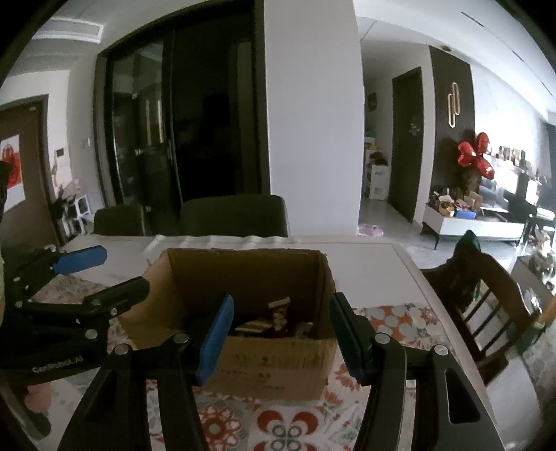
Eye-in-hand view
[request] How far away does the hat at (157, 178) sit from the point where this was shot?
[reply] I can't spot any hat.
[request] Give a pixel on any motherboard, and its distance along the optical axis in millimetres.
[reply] I can't see the motherboard here.
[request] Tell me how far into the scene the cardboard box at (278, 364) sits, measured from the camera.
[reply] About 165 mm.
